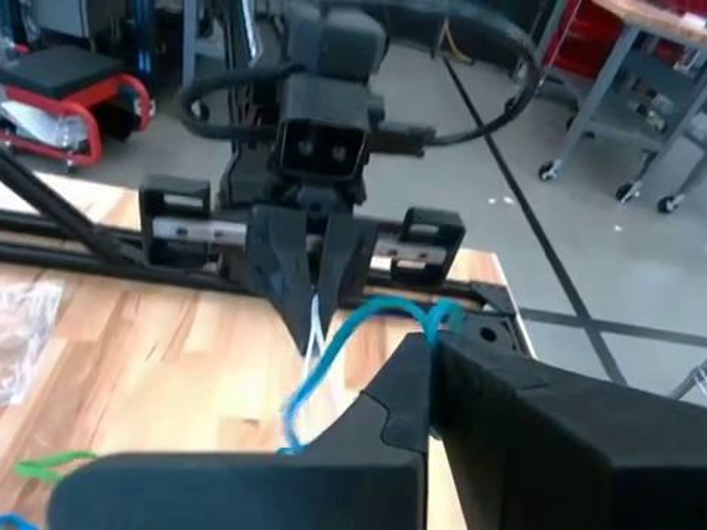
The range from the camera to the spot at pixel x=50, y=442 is 42.7 cm.
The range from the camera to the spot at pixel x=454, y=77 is 416.8 cm.
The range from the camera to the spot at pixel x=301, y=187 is 27.6 cm.
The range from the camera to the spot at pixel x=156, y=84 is 252.0 cm.
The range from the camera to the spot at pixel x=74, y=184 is 70.2 cm.
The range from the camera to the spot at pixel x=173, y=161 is 207.0 cm.
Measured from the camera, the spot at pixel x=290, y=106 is 24.9 cm away.
